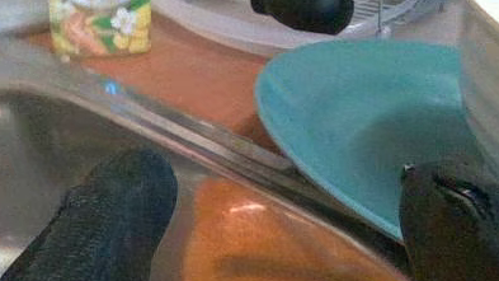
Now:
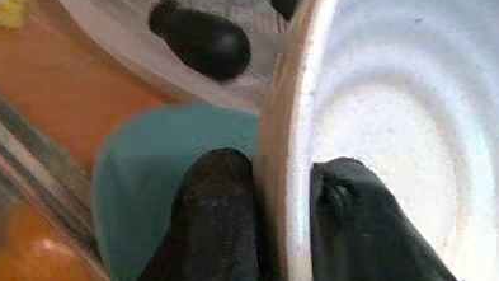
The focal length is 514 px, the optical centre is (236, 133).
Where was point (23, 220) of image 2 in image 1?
[213, 188]
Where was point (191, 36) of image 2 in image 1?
[292, 2]
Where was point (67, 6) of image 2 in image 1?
[181, 18]
